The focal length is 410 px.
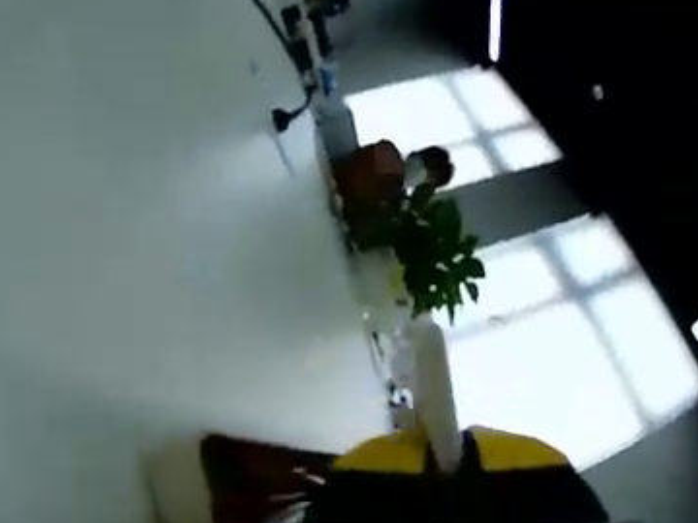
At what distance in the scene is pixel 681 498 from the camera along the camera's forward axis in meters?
1.725

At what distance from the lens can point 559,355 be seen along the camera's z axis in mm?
2440

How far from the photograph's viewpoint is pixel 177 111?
21.1 cm

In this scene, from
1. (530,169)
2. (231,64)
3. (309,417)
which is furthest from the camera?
(530,169)

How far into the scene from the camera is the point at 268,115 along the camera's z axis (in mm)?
500

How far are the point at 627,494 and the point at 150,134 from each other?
9.818 feet

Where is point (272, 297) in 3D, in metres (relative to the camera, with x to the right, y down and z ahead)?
(-0.062, 0.028, 0.318)

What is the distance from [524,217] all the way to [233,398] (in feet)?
10.376

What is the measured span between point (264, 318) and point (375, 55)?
192.15 inches

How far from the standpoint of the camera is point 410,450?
0.093 metres

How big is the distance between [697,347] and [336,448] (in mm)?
3223

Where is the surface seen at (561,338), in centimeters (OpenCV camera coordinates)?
(144.5, 55.1, 249.3)

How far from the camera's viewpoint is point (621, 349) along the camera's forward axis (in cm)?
233.4

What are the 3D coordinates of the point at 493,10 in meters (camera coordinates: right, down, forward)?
(1.297, -2.531, 3.301)

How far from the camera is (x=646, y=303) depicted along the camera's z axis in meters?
2.426

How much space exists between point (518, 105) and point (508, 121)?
11.48 inches

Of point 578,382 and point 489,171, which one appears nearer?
point 578,382

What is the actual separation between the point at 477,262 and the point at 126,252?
107.1 cm

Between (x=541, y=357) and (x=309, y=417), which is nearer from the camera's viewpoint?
(x=309, y=417)

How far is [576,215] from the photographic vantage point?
9.452ft

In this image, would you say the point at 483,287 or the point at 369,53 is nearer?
the point at 483,287

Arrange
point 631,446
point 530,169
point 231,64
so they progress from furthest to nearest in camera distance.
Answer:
point 530,169 > point 631,446 > point 231,64

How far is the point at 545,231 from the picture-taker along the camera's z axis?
114.12 inches
